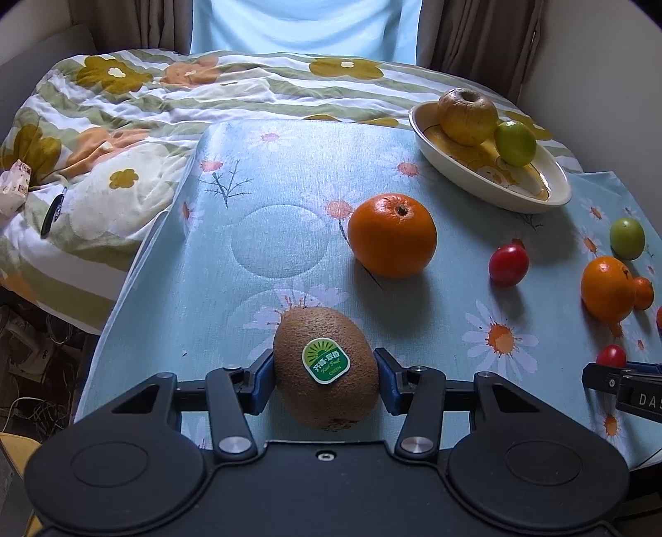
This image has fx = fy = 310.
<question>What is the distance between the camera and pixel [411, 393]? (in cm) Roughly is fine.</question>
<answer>It's 10 centimeters away.</answer>
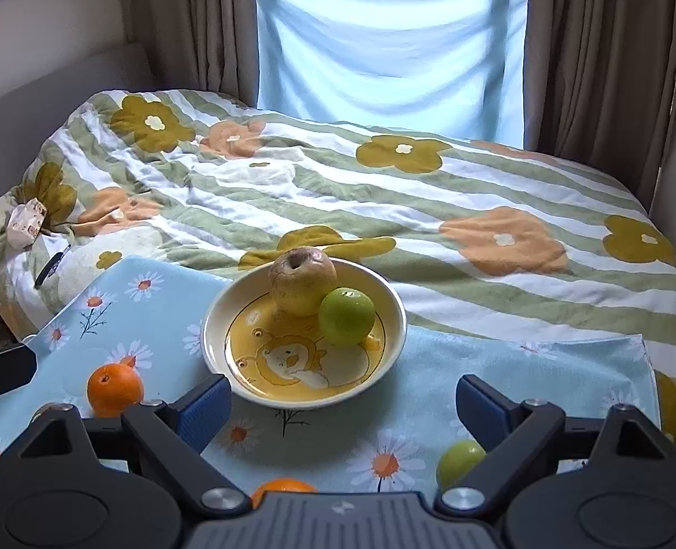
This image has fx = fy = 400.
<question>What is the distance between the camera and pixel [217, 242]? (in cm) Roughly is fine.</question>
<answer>It's 88 centimeters away.</answer>
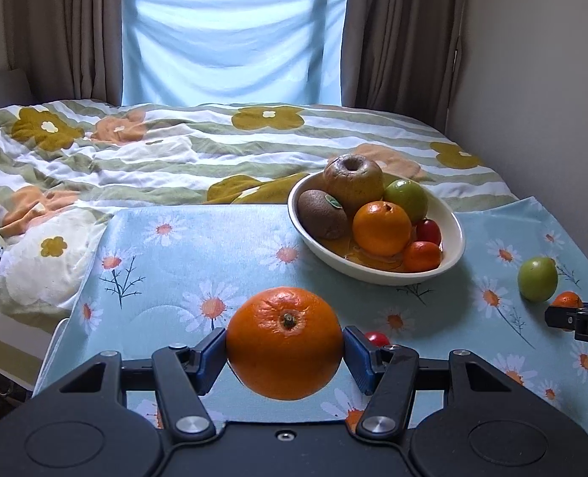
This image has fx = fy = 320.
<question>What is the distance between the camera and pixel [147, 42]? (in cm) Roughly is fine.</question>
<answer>It's 121 centimeters away.</answer>
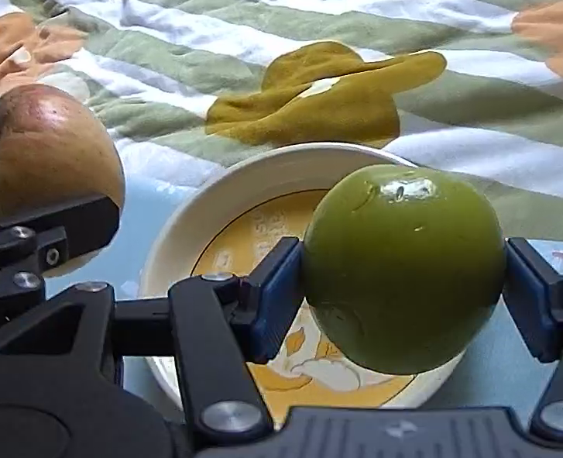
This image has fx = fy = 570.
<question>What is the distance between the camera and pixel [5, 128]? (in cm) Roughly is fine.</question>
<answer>It's 19 centimeters away.</answer>
